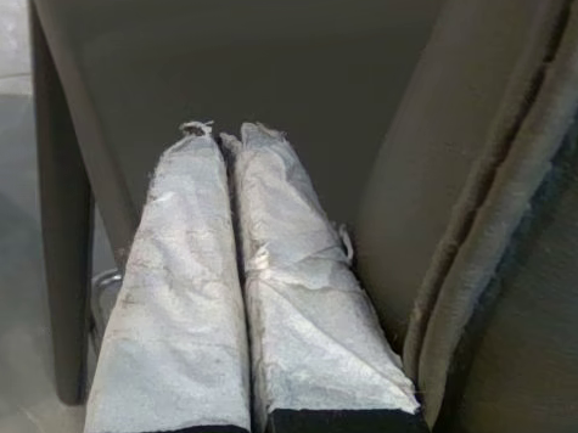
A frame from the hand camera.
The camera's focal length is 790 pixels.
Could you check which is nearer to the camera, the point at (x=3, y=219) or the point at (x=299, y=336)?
point at (x=299, y=336)
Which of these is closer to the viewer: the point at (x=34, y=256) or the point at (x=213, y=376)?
point at (x=213, y=376)
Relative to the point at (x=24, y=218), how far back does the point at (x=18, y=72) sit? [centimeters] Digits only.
18.6
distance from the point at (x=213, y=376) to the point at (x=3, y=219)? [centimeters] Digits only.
95.3
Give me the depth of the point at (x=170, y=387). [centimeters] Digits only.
8.6
